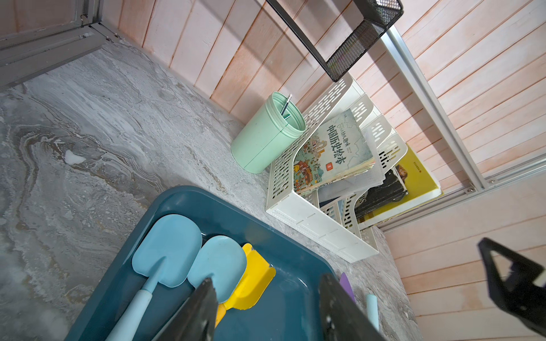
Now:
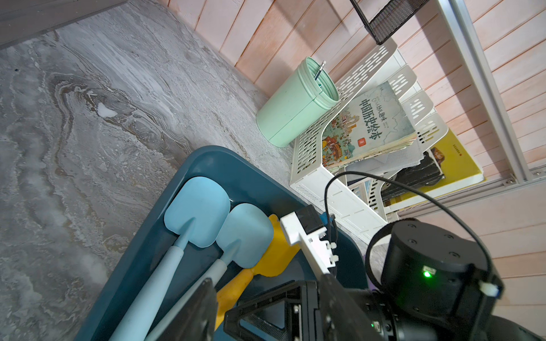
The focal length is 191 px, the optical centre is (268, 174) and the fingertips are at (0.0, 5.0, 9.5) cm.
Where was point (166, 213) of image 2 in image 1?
[134, 256]
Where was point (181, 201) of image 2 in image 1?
[150, 242]
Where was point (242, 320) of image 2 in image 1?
out of view
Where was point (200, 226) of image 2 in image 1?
[170, 265]
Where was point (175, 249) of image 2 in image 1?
[143, 293]
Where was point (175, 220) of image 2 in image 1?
[143, 262]
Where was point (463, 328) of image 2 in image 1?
out of view
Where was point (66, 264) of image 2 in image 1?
[23, 323]
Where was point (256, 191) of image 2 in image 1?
[229, 222]
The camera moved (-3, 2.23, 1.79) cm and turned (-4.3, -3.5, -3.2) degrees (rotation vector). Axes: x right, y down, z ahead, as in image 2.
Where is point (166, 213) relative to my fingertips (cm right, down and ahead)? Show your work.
In image 1: (134, 256)
Lens distortion: small, but non-square pixels can throw off triangulation
Depth by eye ≈ 22.5 cm
Right of the camera ≈ -12.0 cm
Down from the camera ≈ 4.3 cm
From the fingertips = (right, down, depth) − fingertips = (-12.0, 4.3, 22.5) − (0.0, 5.0, 9.5) = (-12.0, -0.7, 13.0) cm
If I closed now, would that point be between the fingertips? no
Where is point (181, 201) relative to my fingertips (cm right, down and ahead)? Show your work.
In image 1: (150, 242)
Lens distortion: small, but non-square pixels can throw off triangulation
Depth by eye ≈ 23.8 cm
Right of the camera ≈ -10.8 cm
Down from the camera ≈ 3.2 cm
From the fingertips = (right, down, depth) − fingertips = (-10.8, 3.2, 23.8) − (0.0, 5.0, 9.5) = (-10.8, -1.8, 14.3) cm
If I closed now, would that point be between the fingertips? no
